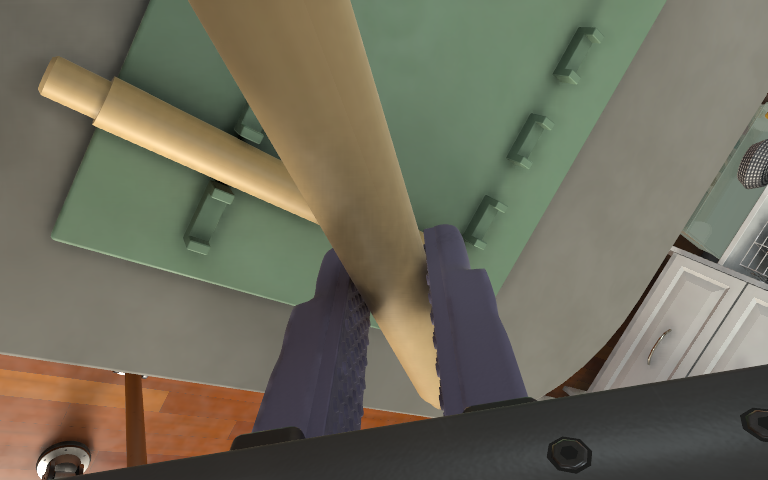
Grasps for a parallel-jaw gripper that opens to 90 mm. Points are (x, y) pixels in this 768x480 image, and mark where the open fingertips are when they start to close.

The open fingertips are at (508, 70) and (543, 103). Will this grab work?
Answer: No

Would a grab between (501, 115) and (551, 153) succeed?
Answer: Yes

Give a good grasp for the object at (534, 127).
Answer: [[509, 128], [540, 150]]

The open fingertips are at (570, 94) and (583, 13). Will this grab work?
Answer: Yes

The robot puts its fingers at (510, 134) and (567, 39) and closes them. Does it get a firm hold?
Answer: No

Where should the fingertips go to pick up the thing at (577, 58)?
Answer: [[557, 41], [586, 69]]

